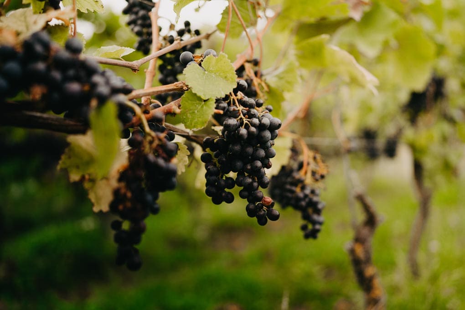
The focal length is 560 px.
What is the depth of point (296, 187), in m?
0.781
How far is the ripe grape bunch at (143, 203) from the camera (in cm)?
52.9
